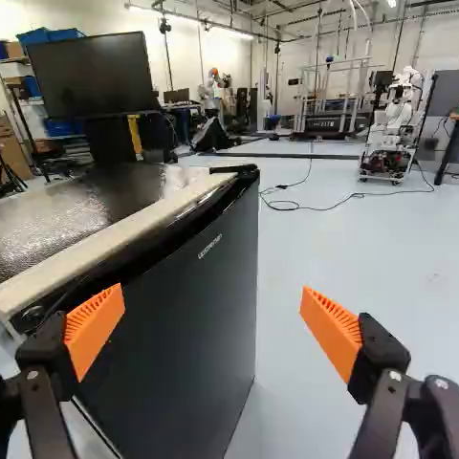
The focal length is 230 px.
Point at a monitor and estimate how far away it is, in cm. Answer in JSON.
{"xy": [91, 76], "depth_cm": 325.9}
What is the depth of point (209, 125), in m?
5.104
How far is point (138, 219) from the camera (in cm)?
30.6
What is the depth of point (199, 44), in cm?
654.0
